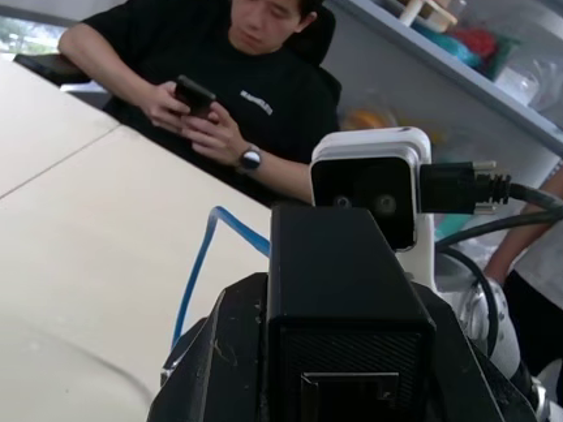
distant one of the spot at (166,31), the spot at (420,3) ... the spot at (420,3)
front-most of the spot at (283,231), the spot at (347,199) ... the spot at (283,231)
the spot at (73,65) camera range ... 103.1 cm
sensor-to-spot at (297,22) distance ... 107.6 cm
the spot at (368,323) range from camera ... 6.4 cm
